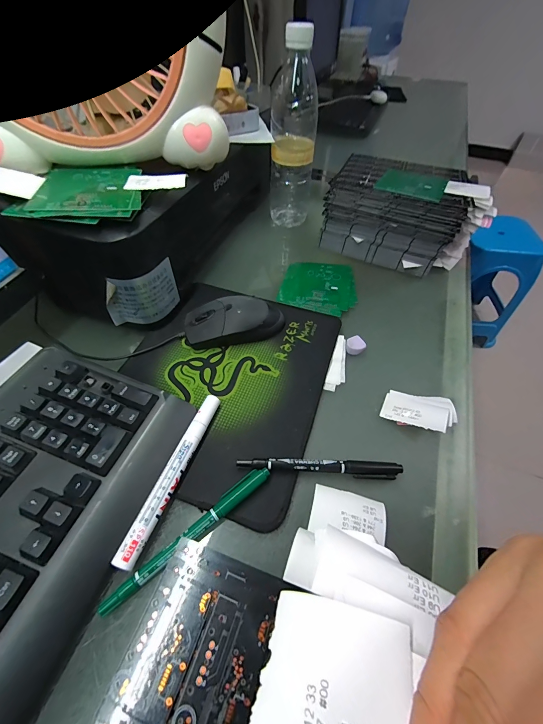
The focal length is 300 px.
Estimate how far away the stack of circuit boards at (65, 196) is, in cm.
27.3
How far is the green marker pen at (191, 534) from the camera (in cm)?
22.2
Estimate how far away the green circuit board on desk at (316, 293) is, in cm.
40.5
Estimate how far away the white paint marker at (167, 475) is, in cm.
24.7
